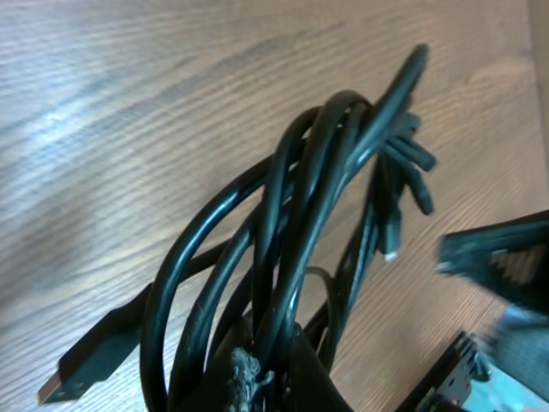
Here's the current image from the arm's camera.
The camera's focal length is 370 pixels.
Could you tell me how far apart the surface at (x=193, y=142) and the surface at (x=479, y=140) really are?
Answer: Approx. 0.491 m
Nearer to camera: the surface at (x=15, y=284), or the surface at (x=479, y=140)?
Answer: The surface at (x=15, y=284)
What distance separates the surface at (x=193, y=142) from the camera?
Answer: Approx. 0.311 m
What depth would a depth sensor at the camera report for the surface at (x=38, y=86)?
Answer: Approx. 0.244 m
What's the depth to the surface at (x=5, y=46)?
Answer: Approx. 0.233 m
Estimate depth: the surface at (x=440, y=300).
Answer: Approx. 0.550 m
